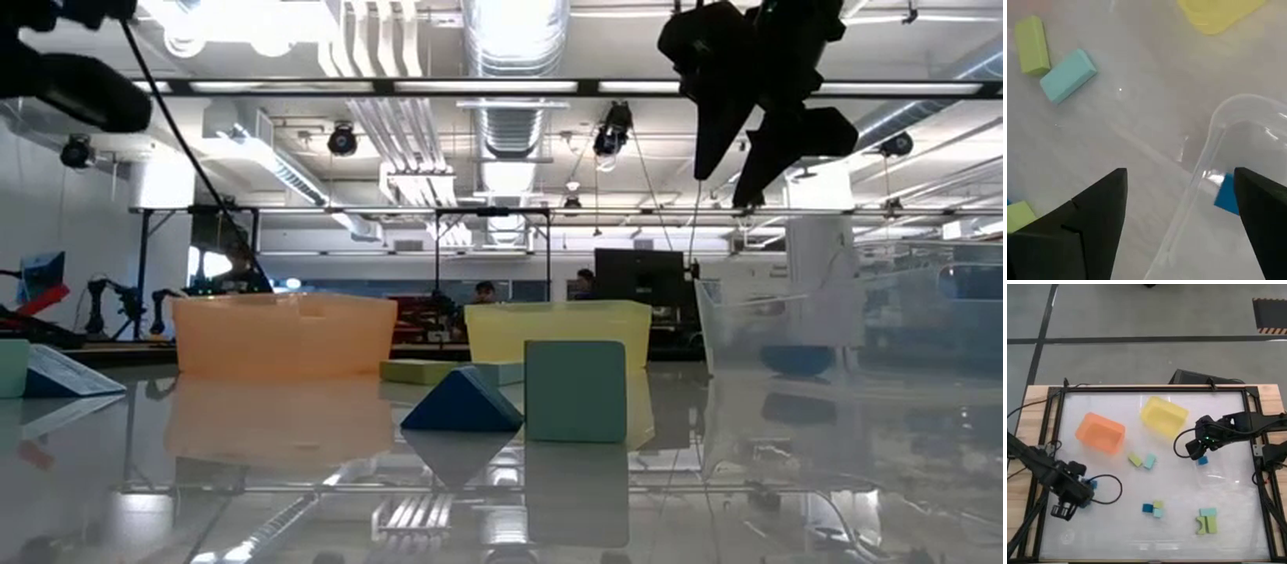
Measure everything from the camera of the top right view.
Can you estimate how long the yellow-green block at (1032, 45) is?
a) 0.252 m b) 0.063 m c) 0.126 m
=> b
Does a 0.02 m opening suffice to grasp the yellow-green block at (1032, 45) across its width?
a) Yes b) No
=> b
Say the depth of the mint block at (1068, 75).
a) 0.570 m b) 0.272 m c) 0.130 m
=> b
